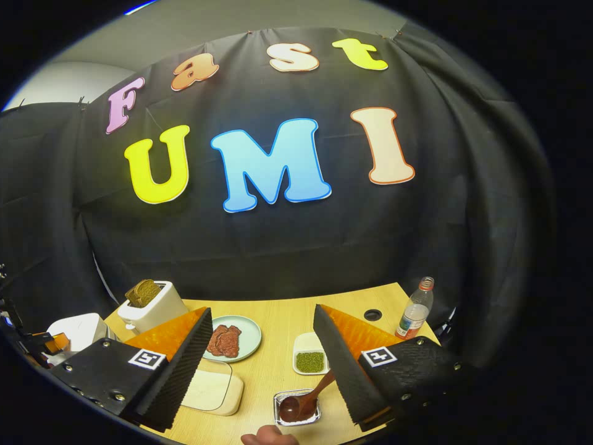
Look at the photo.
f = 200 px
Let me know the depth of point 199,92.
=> 0.515 m.
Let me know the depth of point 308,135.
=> 0.557 m.
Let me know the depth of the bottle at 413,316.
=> 0.309 m.
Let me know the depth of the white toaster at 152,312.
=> 0.363 m.
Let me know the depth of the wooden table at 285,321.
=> 0.508 m.
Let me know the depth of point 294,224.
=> 0.608 m.
